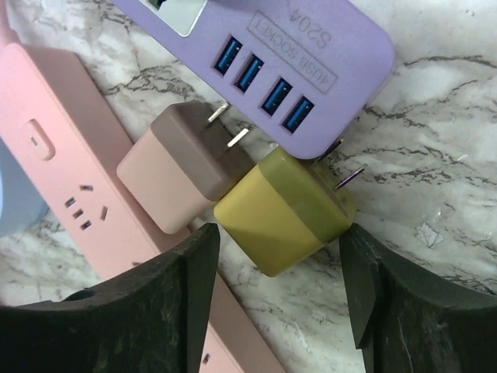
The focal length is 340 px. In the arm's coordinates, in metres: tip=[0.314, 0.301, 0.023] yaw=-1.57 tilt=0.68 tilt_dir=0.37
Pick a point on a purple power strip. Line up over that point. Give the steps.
Purple power strip: at (292, 57)
Where the gripper would land: (280, 230)
Error right in the picture ~ 0.013 m
Error up in the picture ~ 0.069 m
Picture right, in the arm's axes = (cos(yaw), sin(yaw)) = (cos(-1.57), sin(-1.57)) = (0.001, -1.000)
Picture up, in the arm's axes = (-sin(yaw), cos(yaw)) = (1.000, 0.001)
Move = error right * picture right + error up * picture up = 0.013 * (0.001, -1.000) + 0.069 * (1.000, 0.001) = (0.069, -0.013) m
New position = tip + move = (0.314, 0.301) + (0.069, -0.013) = (0.383, 0.288) m
Distance to move = sqrt(0.069**2 + (-0.013)**2) = 0.070 m
Lined up before the move (within 0.02 m)? 0.070 >= 0.02, so no
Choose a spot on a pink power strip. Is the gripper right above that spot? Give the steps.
Pink power strip: at (43, 104)
Where the gripper would land: (280, 230)
Error right in the picture ~ -0.100 m
Error up in the picture ~ 0.055 m
Picture right, in the arm's axes = (cos(yaw), sin(yaw)) = (cos(-1.57), sin(-1.57)) = (0.001, -1.000)
Picture up, in the arm's axes = (-sin(yaw), cos(yaw)) = (1.000, 0.001)
Move = error right * picture right + error up * picture up = -0.100 * (0.001, -1.000) + 0.055 * (1.000, 0.001) = (0.055, 0.100) m
New position = tip + move = (0.314, 0.301) + (0.055, 0.100) = (0.369, 0.401) m
Distance to move = sqrt(0.055**2 + 0.100**2) = 0.114 m
Lined up (within 0.02 m)? 0.114 >= 0.02, so no
